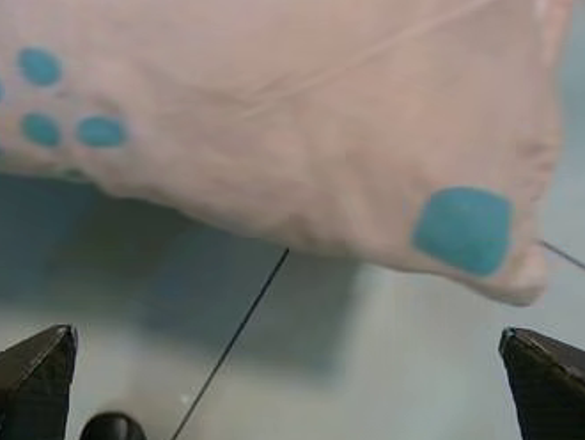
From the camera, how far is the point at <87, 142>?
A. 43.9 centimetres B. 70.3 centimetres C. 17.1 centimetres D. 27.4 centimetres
D
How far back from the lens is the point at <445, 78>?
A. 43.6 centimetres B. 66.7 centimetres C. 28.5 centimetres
C
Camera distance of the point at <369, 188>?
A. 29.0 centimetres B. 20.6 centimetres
A
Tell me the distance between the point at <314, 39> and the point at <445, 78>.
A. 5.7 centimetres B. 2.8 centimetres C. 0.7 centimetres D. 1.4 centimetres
A
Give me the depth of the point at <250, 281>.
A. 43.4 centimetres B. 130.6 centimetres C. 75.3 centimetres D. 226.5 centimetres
C
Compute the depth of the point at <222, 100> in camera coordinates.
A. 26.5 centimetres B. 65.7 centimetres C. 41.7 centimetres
A
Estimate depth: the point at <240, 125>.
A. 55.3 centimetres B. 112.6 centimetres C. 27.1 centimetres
C
